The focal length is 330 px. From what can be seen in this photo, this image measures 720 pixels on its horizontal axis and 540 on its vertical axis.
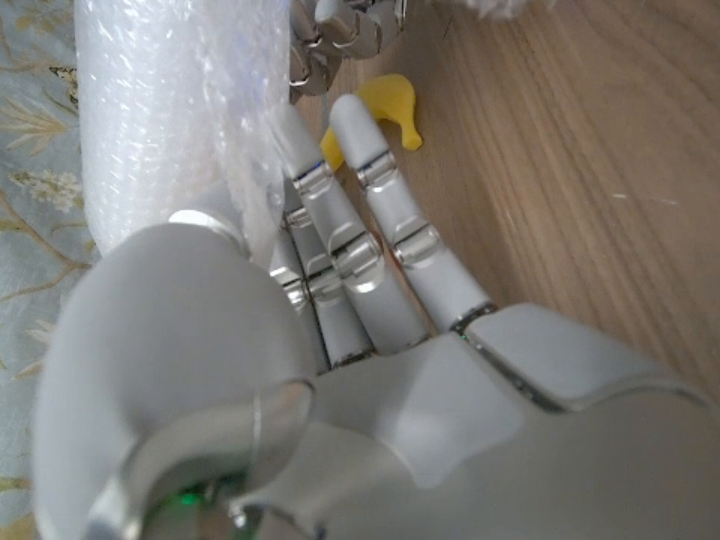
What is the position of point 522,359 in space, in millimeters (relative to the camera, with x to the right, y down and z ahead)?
(32, 17, 72)

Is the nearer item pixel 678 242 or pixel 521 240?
pixel 678 242

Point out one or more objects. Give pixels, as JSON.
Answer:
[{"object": "roll", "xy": [180, 120]}]

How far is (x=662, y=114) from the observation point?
0.17 m

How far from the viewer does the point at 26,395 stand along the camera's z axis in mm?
317

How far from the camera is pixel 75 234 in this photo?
1.440ft

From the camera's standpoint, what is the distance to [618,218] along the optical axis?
0.17 meters

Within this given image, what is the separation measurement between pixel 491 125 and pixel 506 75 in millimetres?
31

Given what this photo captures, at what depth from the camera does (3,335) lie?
1.078 ft

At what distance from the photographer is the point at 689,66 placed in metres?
0.17

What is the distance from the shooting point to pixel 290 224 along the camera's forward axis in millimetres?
126

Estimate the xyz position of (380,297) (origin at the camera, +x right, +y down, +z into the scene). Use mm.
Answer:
(6, 8, 108)

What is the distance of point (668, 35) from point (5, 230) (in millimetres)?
636

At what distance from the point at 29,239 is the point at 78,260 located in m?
0.06

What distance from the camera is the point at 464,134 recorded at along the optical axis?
0.26 m

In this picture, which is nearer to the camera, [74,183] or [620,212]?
[620,212]

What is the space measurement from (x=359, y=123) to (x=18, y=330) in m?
0.47
